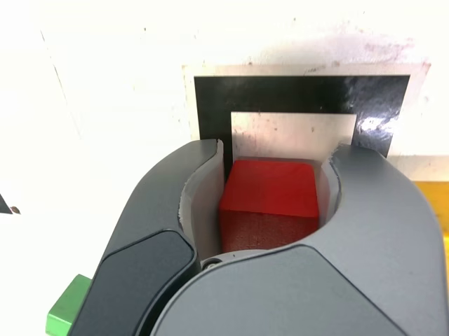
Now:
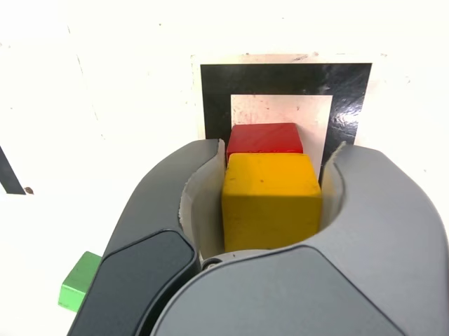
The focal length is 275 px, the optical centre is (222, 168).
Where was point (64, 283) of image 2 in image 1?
[51, 313]
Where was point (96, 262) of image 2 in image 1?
[88, 286]
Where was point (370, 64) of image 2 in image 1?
[407, 77]
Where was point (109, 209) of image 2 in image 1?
[99, 233]
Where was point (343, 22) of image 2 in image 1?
[373, 24]
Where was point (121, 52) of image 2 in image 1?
[103, 62]
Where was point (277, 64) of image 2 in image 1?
[287, 77]
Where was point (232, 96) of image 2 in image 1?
[233, 114]
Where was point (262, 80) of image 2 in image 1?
[269, 96]
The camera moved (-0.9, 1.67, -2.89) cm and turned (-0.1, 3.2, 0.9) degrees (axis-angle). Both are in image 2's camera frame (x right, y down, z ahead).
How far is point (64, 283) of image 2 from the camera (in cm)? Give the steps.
Match in image 1: (51, 313)
Lens distortion: small
Corrected for the turn = (51, 313) rotated by (0.1, -3.2, -0.9) degrees = (32, 321)
Disparity in y = 321 - 283 = 38 px
Pixels from centre = 321 - 168 = 153 px
Depth = (focal length * move down - pixels from centre * move ahead) / disparity = (275 * 1.67 - 153 * (-2.89)) / 38 = (459.25 - (-442.17)) / 38 = 901.42 / 38 = 23.7 cm
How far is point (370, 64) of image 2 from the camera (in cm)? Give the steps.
Match in image 1: (407, 77)
Lens distortion: small
Corrected for the turn = (407, 77) rotated by (0.1, -3.2, -0.9) degrees = (384, 77)
Disparity in x = 384 - 370 = 14 px
Pixels from centre = 384 - 222 = 162 px
Depth = (focal length * move right - pixels from centre * move ahead) / disparity = (275 * (-0.9) - 162 * (-2.89)) / 14 = (-247.5 - (-468.18)) / 14 = 220.68 / 14 = 15.8 cm
